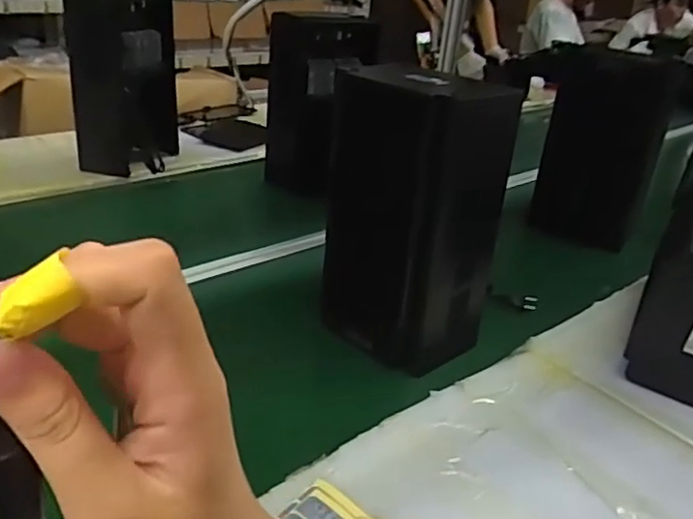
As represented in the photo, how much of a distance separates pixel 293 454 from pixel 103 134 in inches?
31.43

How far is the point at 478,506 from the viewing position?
0.611 metres

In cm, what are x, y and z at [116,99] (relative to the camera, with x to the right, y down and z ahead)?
(-45.1, -31.5, 125.9)

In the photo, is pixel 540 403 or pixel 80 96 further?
pixel 80 96

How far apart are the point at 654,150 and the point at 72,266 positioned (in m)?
1.209

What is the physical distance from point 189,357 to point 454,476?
0.529 m

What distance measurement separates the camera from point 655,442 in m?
0.744

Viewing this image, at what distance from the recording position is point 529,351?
864 millimetres

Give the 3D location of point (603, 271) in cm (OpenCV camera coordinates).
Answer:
(51.1, 2.4, 127.5)

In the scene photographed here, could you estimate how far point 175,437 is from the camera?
0.585ft

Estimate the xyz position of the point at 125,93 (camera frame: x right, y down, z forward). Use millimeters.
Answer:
(-433, -326, 1257)

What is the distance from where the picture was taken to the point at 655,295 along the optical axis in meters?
0.877

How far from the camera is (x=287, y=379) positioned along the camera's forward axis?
0.866 meters

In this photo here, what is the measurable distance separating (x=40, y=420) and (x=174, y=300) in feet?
0.147

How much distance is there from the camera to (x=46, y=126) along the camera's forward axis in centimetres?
157.5

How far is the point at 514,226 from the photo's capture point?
1.415m

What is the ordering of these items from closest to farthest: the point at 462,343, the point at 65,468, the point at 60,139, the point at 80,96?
the point at 65,468
the point at 462,343
the point at 80,96
the point at 60,139

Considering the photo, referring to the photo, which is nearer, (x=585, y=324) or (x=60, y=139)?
(x=585, y=324)

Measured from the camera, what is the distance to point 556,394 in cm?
76.2

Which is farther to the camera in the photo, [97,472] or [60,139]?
[60,139]

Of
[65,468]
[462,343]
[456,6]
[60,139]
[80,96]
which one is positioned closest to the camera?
[65,468]

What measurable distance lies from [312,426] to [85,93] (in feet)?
2.749

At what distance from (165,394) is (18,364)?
0.037 m
